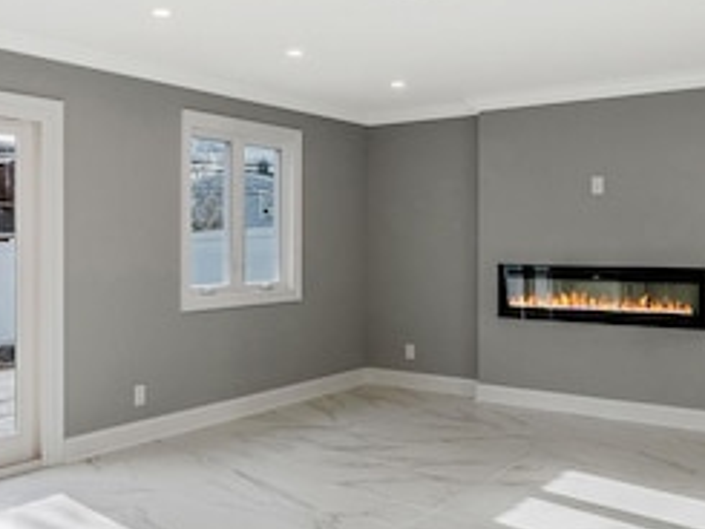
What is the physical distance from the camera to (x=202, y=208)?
20.4ft

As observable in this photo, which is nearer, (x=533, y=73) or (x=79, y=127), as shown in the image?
(x=79, y=127)

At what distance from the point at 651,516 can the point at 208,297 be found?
3265mm

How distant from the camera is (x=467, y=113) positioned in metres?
7.35

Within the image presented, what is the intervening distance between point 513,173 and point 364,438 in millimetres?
2534

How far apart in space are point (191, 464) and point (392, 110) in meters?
3.83

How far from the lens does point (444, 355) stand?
296 inches

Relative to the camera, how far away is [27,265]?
4847 mm

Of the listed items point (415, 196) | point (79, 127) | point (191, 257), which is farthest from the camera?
point (415, 196)

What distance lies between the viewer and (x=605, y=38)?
16.7 ft

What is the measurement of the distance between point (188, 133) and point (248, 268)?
1.29m

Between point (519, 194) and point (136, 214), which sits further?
point (519, 194)

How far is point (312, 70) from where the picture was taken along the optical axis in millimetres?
5823

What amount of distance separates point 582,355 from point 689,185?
1474 millimetres

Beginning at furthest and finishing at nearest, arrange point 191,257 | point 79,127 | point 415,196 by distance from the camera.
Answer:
point 415,196, point 191,257, point 79,127

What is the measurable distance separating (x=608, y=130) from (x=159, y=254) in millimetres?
3484

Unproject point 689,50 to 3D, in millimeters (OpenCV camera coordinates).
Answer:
(2058, -1330, 5434)

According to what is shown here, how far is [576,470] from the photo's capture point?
5161mm

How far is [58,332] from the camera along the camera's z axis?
494 centimetres

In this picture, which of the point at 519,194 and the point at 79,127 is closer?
the point at 79,127

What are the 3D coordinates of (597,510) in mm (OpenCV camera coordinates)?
(1210, 1233, 4415)

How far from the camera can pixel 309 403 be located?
274 inches

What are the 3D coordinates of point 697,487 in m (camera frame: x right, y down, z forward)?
(1.87, 1.22, 4.87)
